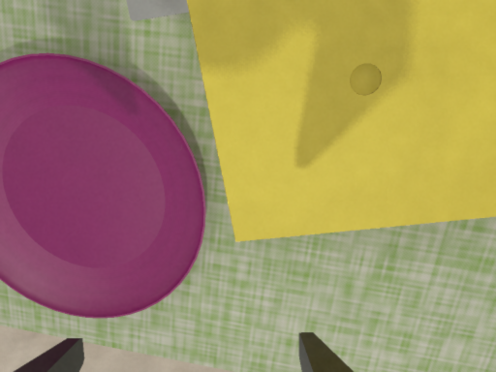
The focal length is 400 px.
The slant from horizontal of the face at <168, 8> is 0 degrees.
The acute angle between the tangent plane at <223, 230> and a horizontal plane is 0 degrees.
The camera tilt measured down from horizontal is 69 degrees.
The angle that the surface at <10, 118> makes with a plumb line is 74 degrees.
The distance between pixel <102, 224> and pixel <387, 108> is 0.25 m.
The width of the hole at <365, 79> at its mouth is 0.02 m.
